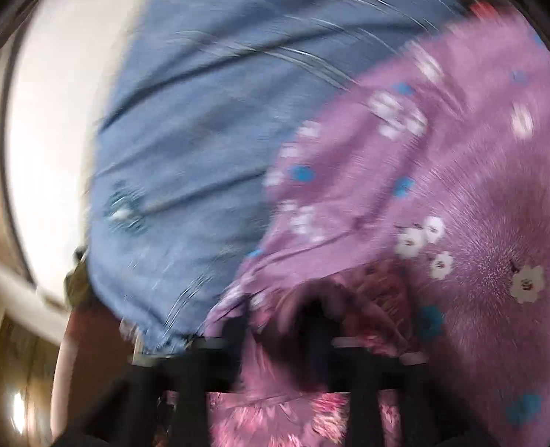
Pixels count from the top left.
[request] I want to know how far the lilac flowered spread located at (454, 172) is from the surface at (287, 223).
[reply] 20.1 cm
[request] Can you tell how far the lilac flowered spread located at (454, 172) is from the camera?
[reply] 12.6 cm
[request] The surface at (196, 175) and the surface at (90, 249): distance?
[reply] 51.1 cm
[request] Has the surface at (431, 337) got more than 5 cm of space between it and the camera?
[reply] Yes
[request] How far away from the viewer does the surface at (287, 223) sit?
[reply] 28.4 cm
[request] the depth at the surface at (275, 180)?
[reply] 26.6 cm
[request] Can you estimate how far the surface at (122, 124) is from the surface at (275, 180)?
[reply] 28.8 cm
